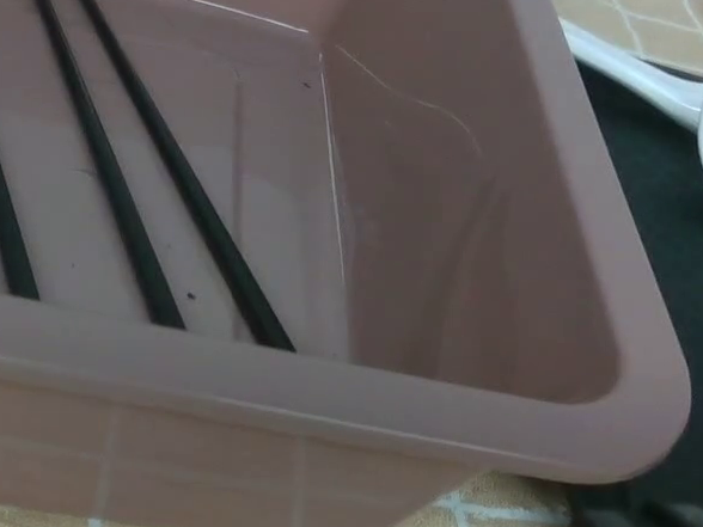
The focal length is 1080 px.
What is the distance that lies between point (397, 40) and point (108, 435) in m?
0.206

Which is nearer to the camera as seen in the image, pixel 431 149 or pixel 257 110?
pixel 431 149

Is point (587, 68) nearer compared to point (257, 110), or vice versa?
point (257, 110)

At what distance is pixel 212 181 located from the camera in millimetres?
346

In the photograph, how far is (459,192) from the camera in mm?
294

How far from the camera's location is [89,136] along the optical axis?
33.5cm

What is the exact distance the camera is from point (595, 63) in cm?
46.5

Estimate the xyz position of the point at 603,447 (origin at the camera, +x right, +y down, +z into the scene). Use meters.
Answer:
(0.043, 0.032, 0.191)

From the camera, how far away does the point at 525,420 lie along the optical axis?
0.618 feet

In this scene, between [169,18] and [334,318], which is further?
[169,18]

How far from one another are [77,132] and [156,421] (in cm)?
17.0

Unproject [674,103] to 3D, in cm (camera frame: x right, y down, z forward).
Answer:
(12.9, -6.4, 46.3)

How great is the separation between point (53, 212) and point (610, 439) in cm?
18.1

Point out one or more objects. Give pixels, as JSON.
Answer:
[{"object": "box", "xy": [69, 405]}]

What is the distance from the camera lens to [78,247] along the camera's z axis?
0.301m

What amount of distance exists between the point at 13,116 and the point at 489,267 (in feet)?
0.523

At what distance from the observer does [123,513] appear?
0.774ft

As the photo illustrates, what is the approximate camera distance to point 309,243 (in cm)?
34.2
